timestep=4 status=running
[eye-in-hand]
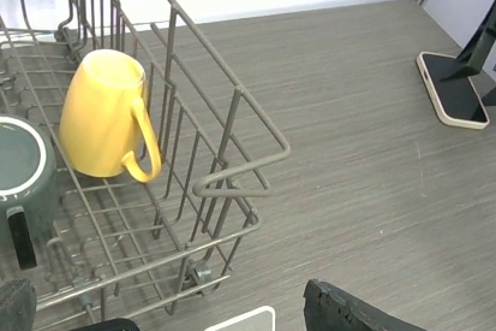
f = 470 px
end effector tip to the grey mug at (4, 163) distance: 271 mm
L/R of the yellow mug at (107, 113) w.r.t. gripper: left
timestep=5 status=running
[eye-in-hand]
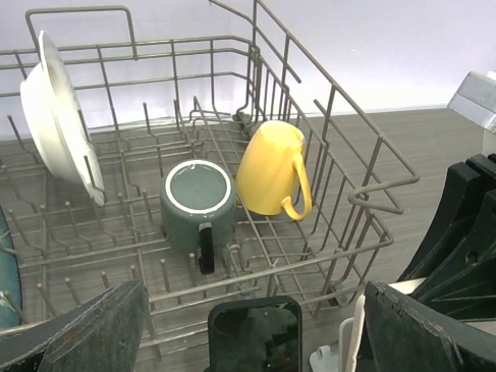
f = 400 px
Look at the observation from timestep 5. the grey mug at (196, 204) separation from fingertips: 293 mm
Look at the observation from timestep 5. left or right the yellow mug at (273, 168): right
